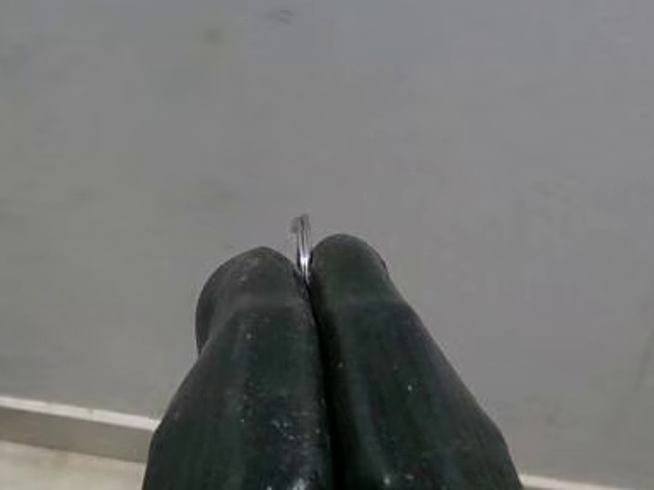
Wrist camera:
**What depth does the camera see point (48, 263) at in m?**
Somewhere near 0.850 m.

**depth from camera for point (632, 403)
In m, please.**
It's about 0.925 m away.

**Now find how far point (632, 403) is from point (48, 263). In m, please.**
That's roughly 0.763 m.

**What's the 3D distance point (385, 287) to point (618, 448) in m?**
It comes to 0.997 m.

